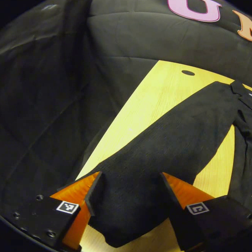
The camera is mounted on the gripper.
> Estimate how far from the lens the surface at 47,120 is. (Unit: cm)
37 cm.
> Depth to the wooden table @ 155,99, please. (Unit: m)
0.25 m.
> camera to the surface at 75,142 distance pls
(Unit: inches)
20 in.
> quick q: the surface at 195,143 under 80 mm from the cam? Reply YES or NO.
NO.
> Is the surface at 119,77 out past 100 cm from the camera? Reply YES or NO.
NO.
